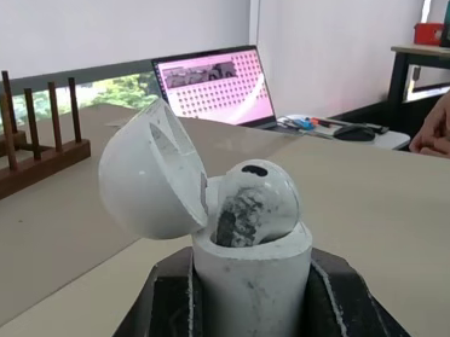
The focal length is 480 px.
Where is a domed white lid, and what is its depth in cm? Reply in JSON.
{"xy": [151, 169], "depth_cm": 7.2}
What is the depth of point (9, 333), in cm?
27.4
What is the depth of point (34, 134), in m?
0.495
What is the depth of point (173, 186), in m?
0.072
